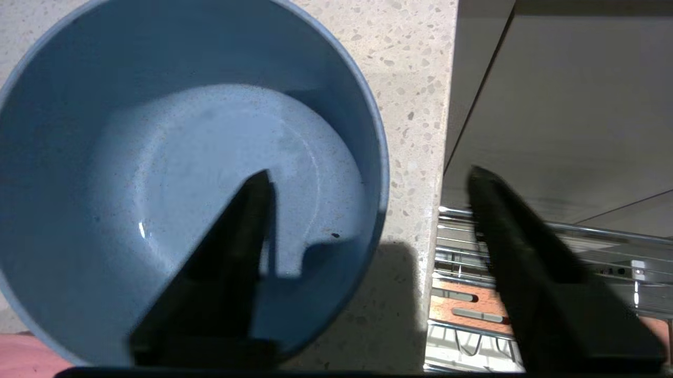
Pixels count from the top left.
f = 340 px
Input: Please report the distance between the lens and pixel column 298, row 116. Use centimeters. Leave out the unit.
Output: 16.5
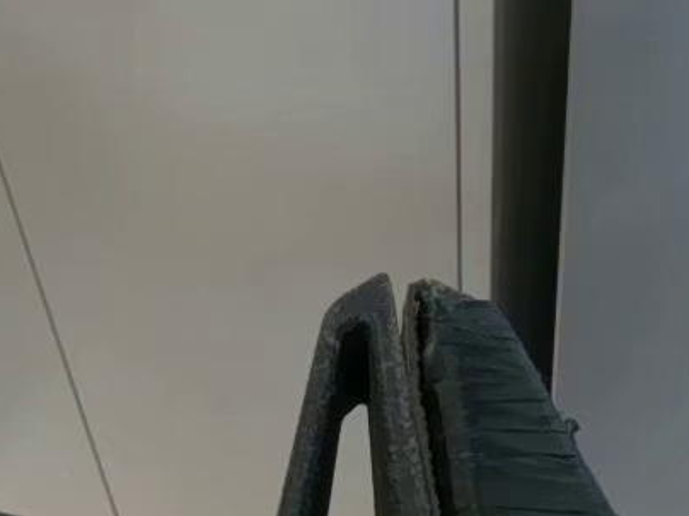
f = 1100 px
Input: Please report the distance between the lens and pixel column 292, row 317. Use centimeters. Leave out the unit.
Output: 73.9
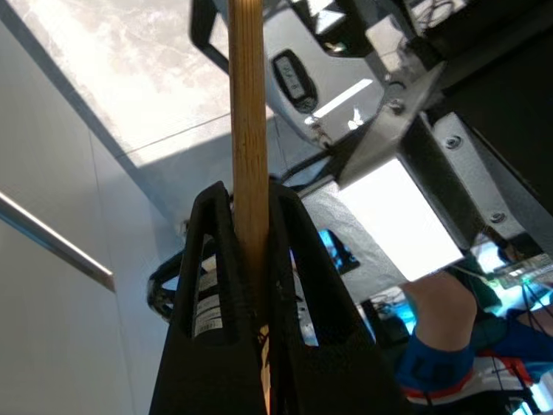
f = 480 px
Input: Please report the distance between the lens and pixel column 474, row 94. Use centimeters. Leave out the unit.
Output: 34.3
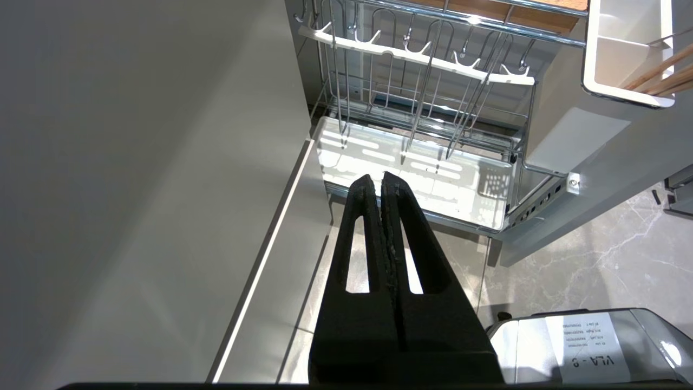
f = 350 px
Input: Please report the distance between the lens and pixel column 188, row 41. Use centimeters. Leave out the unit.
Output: 20.4
